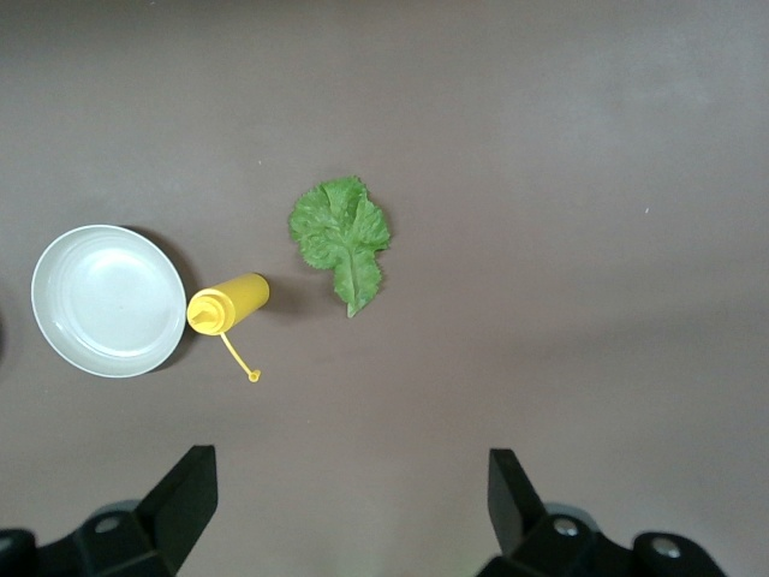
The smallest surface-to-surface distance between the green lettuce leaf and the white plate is 160mm.
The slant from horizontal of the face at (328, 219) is 5 degrees.
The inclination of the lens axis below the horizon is 79 degrees.
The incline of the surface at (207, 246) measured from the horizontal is 0 degrees.
